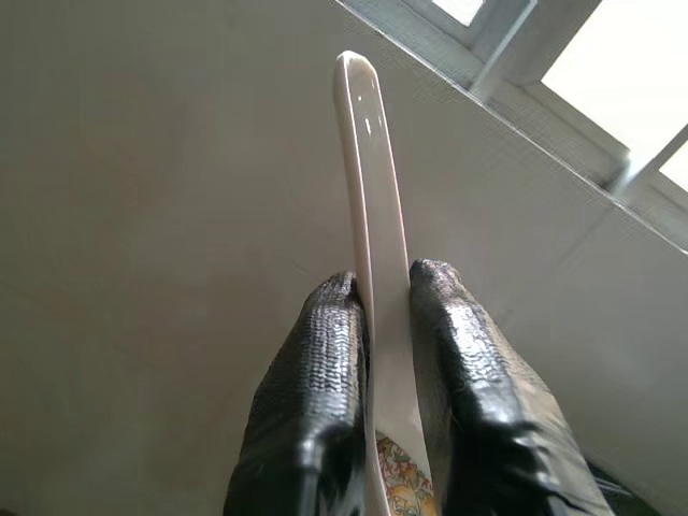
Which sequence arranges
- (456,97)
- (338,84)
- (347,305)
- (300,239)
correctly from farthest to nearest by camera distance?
(300,239)
(456,97)
(338,84)
(347,305)

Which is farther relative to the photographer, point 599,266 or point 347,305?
point 599,266

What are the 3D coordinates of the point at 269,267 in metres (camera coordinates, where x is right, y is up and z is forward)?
(-0.074, -0.014, 0.435)

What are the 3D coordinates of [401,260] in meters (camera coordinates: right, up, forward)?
(0.012, -0.002, 0.095)

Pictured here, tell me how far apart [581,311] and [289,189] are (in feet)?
0.979

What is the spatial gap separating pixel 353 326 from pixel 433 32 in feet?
1.482

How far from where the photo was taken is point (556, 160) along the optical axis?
36.2cm

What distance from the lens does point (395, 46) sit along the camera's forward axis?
1.107 ft

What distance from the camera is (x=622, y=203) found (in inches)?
16.89

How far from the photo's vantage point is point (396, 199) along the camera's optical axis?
0.332ft

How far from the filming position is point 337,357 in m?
0.065

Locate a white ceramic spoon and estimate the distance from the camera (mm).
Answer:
(372,183), 101 mm

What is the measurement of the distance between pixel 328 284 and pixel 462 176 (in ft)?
1.025

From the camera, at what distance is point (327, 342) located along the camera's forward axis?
0.067 m

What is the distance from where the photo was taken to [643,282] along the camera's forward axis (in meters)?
0.397

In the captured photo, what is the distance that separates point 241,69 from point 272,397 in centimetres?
35.2

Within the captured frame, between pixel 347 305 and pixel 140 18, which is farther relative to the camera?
pixel 140 18

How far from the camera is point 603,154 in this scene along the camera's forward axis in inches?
17.42
